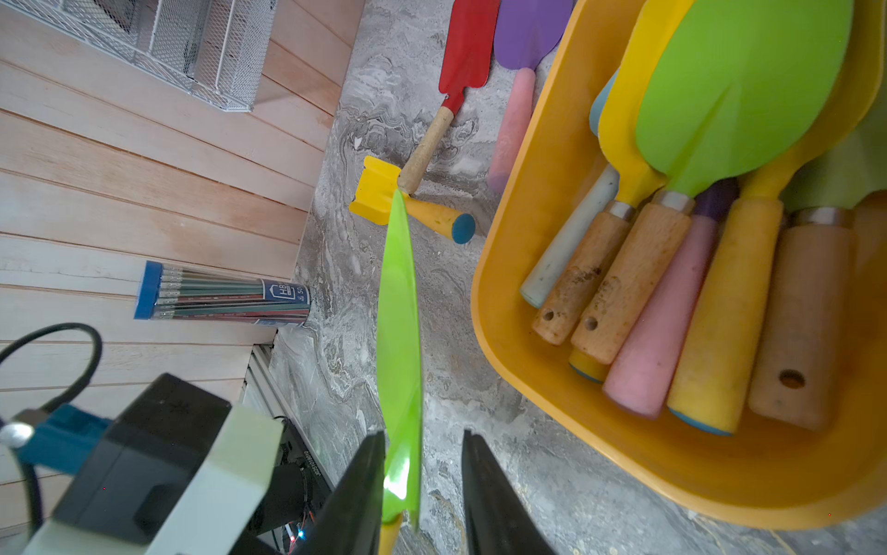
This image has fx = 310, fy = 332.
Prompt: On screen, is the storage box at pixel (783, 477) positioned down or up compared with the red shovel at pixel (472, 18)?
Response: down

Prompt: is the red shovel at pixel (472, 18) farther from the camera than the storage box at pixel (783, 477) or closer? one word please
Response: farther

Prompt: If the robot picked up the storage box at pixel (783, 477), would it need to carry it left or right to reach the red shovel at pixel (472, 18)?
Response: left

